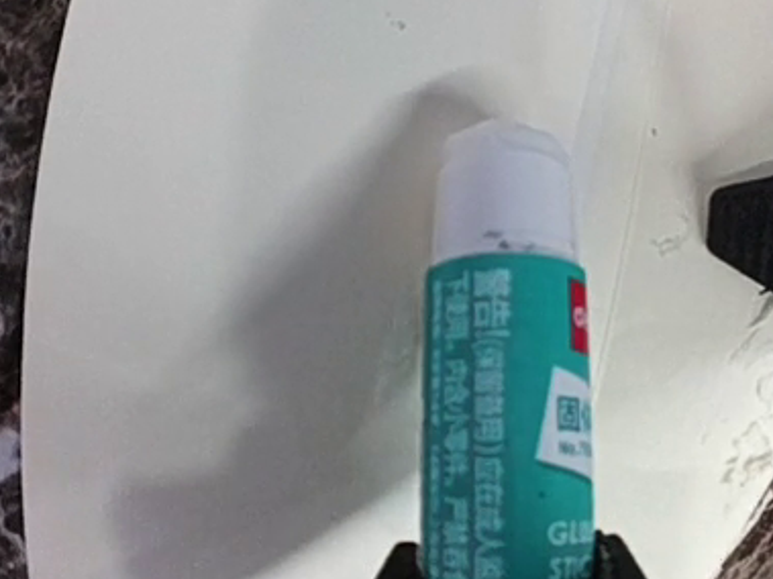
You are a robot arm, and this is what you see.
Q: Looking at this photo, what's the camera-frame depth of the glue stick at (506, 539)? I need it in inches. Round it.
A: Roughly 3 in.
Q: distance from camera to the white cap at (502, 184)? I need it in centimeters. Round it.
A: Somewhere near 9 cm.
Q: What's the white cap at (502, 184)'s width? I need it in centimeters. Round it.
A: Roughly 2 cm.
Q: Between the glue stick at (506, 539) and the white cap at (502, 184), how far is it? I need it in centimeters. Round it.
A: My estimate is 4 cm.
